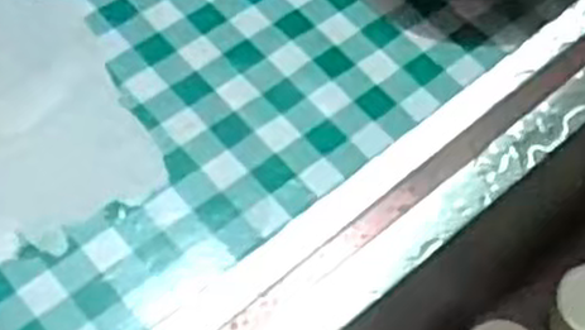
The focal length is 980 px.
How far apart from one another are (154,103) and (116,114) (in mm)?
29

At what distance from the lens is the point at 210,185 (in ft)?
2.37

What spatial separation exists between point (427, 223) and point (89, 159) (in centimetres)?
25.5

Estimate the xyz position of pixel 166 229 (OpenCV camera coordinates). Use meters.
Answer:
(-0.087, 0.045, 0.704)

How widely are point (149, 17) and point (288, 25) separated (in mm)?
112

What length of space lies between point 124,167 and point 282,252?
155mm

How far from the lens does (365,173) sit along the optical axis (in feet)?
2.23

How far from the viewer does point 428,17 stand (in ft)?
2.67

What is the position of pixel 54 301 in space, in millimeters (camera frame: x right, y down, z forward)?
(-158, 92, 683)

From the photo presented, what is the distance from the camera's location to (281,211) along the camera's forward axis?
0.70 meters

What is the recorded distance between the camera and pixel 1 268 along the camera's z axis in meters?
0.70

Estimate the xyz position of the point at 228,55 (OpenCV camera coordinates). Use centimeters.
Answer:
(-5.0, -8.7, 79.2)

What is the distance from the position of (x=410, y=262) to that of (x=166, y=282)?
0.547 ft

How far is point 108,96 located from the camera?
30.29 inches

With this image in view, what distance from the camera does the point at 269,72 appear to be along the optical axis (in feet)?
2.57

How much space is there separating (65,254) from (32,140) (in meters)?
0.10

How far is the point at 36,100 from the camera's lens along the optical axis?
77.0cm

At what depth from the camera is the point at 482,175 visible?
2.203ft
